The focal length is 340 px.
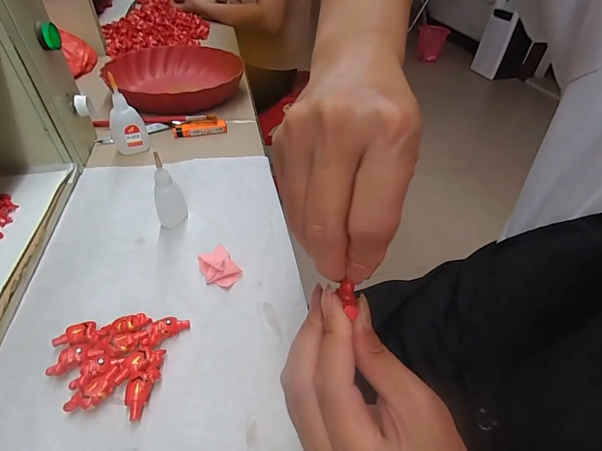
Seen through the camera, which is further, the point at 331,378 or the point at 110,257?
the point at 110,257

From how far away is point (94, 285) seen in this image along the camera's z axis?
0.30m

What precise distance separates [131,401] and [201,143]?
0.38m

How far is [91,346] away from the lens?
0.26m

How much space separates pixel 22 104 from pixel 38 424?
1.081 feet

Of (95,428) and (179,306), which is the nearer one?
(95,428)

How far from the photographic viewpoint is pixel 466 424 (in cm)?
25.7

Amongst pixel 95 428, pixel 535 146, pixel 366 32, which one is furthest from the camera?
pixel 535 146

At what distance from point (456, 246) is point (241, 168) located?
6.145ft

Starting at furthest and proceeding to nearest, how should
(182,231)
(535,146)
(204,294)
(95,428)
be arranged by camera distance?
(535,146), (182,231), (204,294), (95,428)

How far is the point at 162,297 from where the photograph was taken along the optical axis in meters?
0.30

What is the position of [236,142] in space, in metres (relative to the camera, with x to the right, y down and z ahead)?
(-0.102, -0.131, 0.535)

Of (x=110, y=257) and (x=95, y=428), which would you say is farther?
(x=110, y=257)

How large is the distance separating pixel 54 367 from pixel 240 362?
137 millimetres

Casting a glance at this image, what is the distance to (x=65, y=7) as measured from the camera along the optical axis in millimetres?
701

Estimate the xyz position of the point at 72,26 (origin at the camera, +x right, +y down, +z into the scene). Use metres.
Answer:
(-0.494, -0.430, 0.726)

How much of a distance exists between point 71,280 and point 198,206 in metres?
0.15

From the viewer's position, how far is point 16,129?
379mm

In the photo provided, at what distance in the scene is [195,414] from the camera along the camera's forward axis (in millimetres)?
233

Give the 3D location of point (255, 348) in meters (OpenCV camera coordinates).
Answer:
(-0.038, 0.100, 0.270)

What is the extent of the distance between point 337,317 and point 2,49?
416 millimetres

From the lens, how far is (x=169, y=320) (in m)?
0.28

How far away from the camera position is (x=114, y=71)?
1.977 feet
